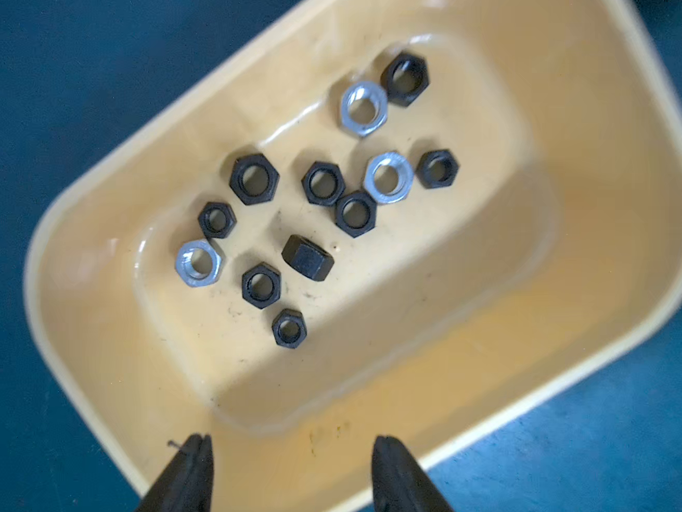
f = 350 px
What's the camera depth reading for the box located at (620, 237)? 0.169 meters
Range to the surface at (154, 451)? 0.148 meters
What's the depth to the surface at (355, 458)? 0.163 meters
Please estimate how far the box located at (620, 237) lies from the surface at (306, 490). 0.174 meters
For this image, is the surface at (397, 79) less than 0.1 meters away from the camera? Nope
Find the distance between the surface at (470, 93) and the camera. 0.187 meters
